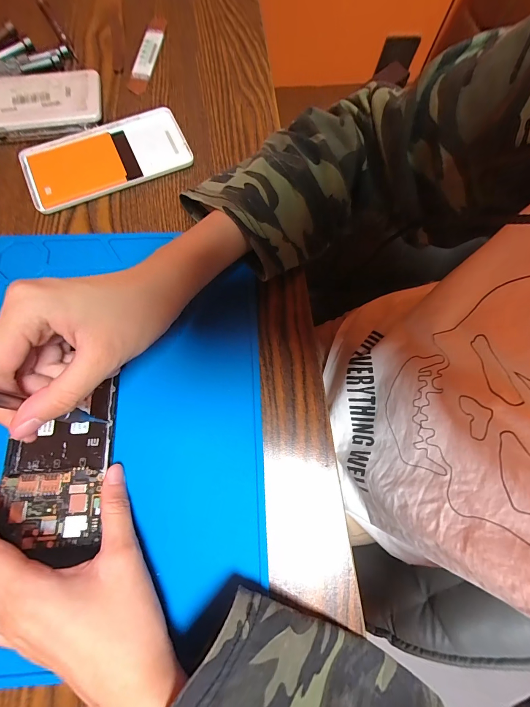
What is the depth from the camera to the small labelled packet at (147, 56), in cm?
34.4
